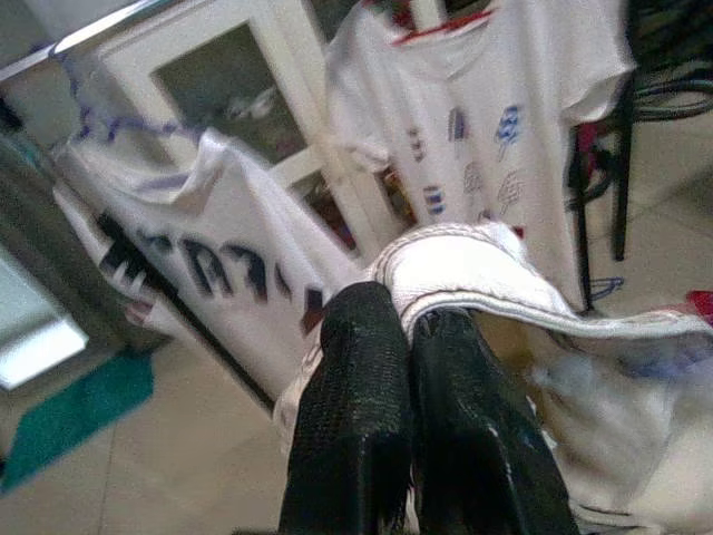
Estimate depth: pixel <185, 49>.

0.877 m

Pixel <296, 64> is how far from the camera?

0.960 m

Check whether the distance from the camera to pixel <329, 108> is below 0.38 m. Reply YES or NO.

NO

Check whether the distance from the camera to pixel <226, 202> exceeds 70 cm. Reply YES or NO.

NO

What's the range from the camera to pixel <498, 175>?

0.702 m

